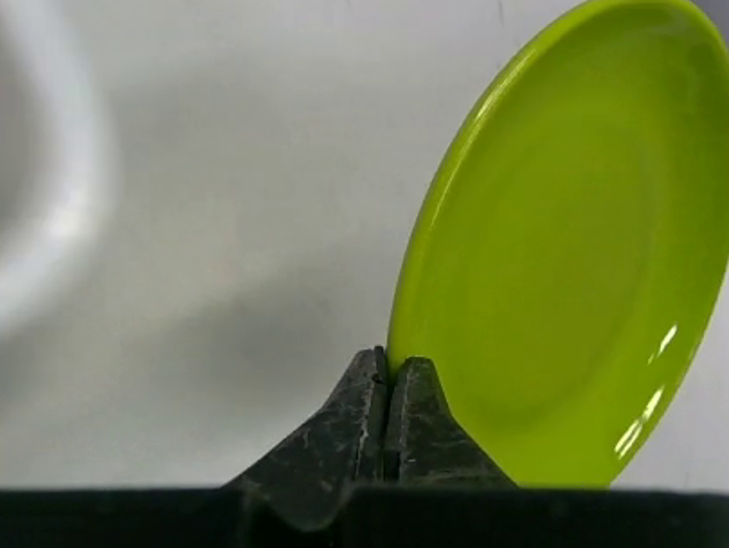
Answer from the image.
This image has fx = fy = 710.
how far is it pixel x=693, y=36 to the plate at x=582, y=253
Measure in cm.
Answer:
Approximately 6.1cm.
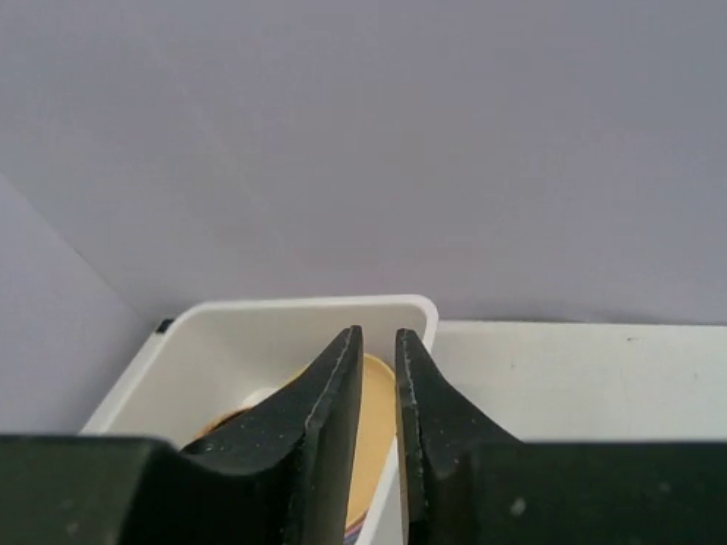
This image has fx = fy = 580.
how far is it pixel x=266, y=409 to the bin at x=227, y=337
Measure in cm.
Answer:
Approximately 64.3cm.
